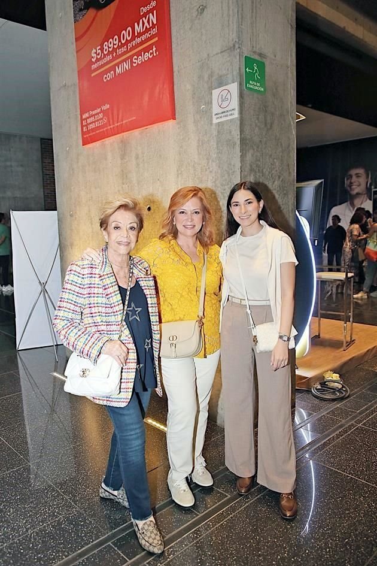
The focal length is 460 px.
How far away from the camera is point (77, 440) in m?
3.07

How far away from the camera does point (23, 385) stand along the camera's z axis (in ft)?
14.0

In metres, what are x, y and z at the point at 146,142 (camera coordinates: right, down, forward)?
(-0.33, -1.11, 3.64)

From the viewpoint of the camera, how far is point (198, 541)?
2.05 meters

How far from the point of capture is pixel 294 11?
10.7ft

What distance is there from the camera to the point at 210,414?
10.9ft

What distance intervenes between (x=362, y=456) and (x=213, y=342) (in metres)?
1.22

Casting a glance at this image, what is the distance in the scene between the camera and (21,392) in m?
4.07

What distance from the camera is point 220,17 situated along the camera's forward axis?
295cm

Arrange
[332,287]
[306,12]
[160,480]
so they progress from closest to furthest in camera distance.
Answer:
[160,480] < [306,12] < [332,287]

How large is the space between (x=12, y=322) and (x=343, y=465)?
5.96m

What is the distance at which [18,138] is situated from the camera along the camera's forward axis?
1313 centimetres

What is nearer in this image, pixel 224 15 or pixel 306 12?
pixel 224 15

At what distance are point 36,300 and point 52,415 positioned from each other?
7.47 feet

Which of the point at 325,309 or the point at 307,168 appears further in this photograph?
the point at 307,168

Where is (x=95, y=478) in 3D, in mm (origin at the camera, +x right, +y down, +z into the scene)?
(-524, 1100, 2592)

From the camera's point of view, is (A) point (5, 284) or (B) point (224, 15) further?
(A) point (5, 284)

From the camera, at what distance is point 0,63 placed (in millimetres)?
7535

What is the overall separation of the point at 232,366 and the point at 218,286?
425mm

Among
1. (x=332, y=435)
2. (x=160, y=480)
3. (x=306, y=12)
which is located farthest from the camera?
(x=306, y=12)

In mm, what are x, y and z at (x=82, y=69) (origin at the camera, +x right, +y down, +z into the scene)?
(-974, -1953, 4215)

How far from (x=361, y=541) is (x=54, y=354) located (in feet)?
13.1

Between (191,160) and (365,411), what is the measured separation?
2.24 meters
